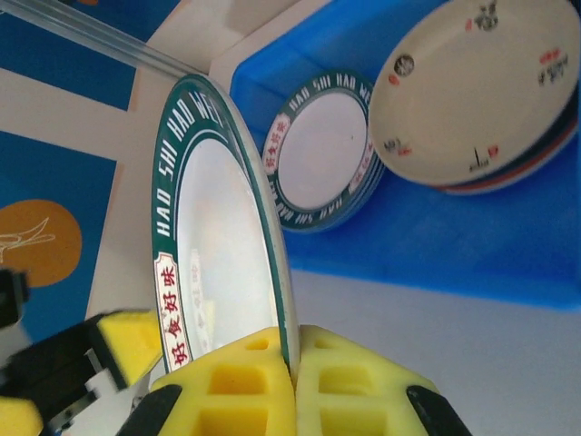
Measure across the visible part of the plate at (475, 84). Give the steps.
Actual size ≈ 14.6 cm
Edge pixels: (373, 92), (571, 92)
Size in the image = 571 - 373 = 198 px
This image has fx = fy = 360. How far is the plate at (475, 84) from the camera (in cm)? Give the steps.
Depth = focal length · actual size / size in the image = 360 · 14.6 / 198 = 26.5 cm
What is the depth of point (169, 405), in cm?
5.7
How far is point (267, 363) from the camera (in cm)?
7.1
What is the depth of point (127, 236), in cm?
74.6
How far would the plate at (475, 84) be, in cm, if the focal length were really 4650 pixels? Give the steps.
Depth = focal length · actual size / size in the image = 4650 · 14.6 / 198 = 342.9 cm
